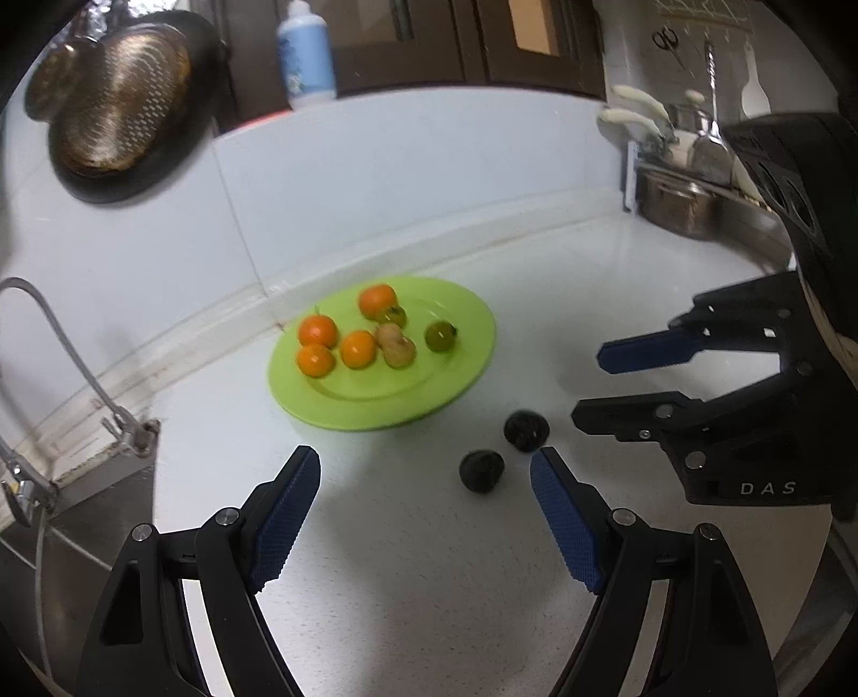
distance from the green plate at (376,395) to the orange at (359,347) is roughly 0.046 m
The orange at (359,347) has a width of 0.031 m.
